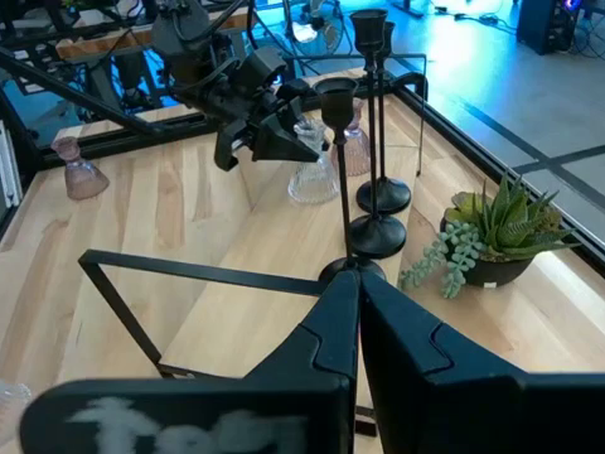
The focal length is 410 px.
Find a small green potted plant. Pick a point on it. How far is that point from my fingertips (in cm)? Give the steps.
Where the fingertips would meet: pixel (364, 297), depth: about 10.9 cm
Small green potted plant: pixel (508, 225), depth: about 38.2 cm
Ahead = object depth - fingertip depth = 38.2 - 10.9 = 27.3 cm
Right of the fingertips: about 16.1 cm
Down from the fingertips: about -2.1 cm
Distance = sqrt(ahead^2 + right^2 + down^2) = sqrt(27.3^2 + 16.1^2 + (-2.1)^2) = 31.8 cm
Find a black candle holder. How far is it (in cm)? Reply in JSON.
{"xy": [334, 90], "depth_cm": 35.9}
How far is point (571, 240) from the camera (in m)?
0.48
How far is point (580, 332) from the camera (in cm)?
39.8
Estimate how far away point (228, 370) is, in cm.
35.5
